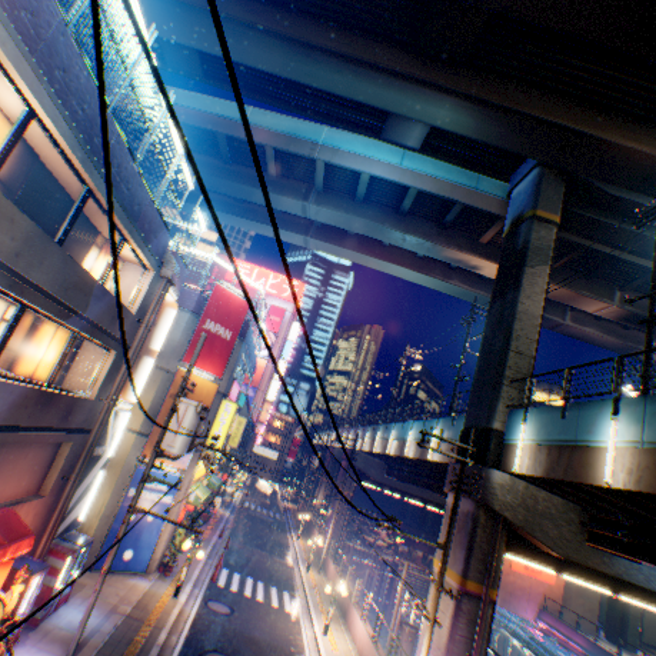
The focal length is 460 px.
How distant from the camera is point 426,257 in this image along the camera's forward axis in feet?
122

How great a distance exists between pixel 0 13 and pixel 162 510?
2093cm

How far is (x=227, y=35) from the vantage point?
20.7 metres

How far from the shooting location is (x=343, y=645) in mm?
22767

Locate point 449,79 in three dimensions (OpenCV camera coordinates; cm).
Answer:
(555, -1151, 2039)

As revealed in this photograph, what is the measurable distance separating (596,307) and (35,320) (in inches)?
1360

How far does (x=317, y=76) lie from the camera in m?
21.6

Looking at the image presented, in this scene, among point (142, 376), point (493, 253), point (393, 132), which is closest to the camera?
point (142, 376)

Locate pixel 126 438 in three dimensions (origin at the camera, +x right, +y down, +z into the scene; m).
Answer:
(-9.19, 4.89, 20.78)

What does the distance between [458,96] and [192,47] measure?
13706 mm

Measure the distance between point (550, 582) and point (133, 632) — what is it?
46177 millimetres

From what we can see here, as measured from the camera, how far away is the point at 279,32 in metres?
19.9

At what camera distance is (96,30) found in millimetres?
2192

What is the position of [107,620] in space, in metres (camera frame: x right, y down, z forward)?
(-7.68, 10.03, 16.45)

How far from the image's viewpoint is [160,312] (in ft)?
56.6

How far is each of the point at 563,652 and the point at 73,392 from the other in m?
36.6

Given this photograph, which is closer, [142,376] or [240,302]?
[142,376]

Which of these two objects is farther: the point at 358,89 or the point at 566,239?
the point at 566,239

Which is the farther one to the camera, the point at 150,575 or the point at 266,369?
the point at 266,369

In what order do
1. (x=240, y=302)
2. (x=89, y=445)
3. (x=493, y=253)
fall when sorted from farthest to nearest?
(x=493, y=253) → (x=240, y=302) → (x=89, y=445)

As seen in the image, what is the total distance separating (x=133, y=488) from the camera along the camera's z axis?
68.2 feet

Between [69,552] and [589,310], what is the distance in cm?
3440

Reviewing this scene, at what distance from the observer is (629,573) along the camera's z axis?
62.9ft
